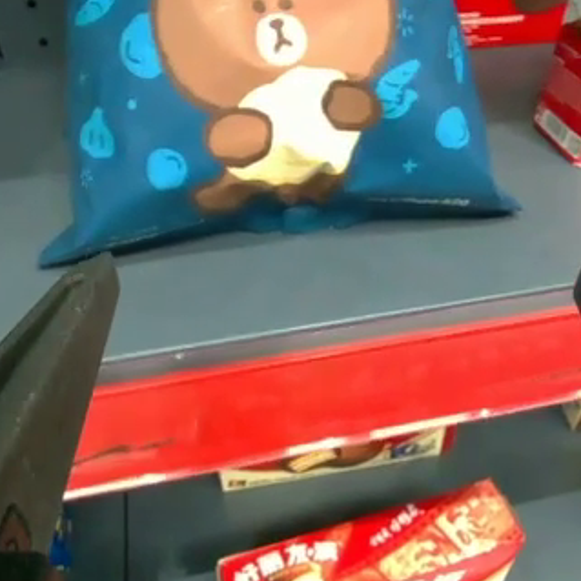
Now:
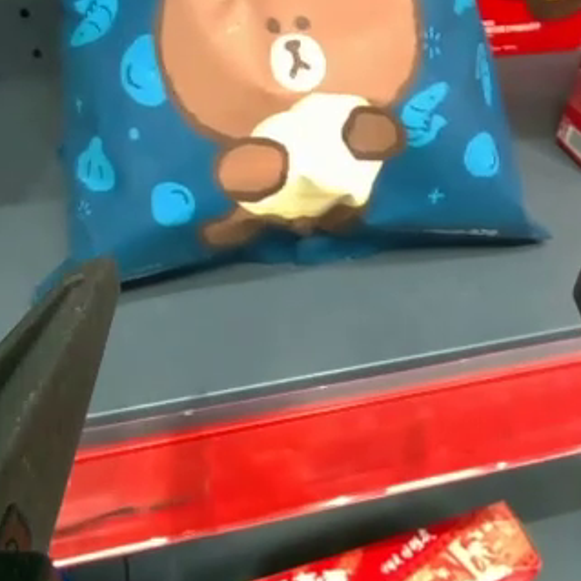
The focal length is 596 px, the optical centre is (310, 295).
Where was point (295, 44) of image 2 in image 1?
[279, 23]
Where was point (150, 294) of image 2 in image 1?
[147, 257]
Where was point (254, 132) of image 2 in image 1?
[241, 102]
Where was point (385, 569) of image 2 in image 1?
[373, 541]
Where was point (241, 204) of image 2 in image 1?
[229, 170]
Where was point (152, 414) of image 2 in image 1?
[146, 359]
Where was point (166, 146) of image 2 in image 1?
[162, 116]
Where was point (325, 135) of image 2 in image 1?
[306, 107]
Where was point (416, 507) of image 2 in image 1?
[407, 488]
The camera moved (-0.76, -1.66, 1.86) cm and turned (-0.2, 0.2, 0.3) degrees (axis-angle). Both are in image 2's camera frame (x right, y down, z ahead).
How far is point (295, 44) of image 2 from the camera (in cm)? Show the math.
Match in image 1: (279, 23)
Lens distortion: small
With the camera's turn undone = (279, 23) rotated by (0.2, -0.2, -0.3) degrees = (275, 21)
Disparity in y = 21 - 44 = -23 px
Pixels from centre = 21 - 295 = -274 px
Depth = (focal length · move down - pixels from centre · move ahead) / disparity = (596 · (-1.66) - (-274) · 1.86) / (-23) = (-989.36 - (-509.64)) / (-23) = -479.72 / (-23) = 20.9 cm
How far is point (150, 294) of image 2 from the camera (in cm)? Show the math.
Match in image 1: (147, 257)
Lens distortion: small
With the camera's turn undone = (147, 257) rotated by (0.2, -0.2, -0.3) degrees = (145, 256)
Disparity in y = 256 - 294 = -38 px
Pixels from centre = 256 - 295 = -39 px
Depth = (focal length · move down - pixels from centre · move ahead) / disparity = (596 · (-1.66) - (-39) · 1.86) / (-38) = (-989.36 - (-72.54)) / (-38) = -916.82 / (-38) = 24.1 cm
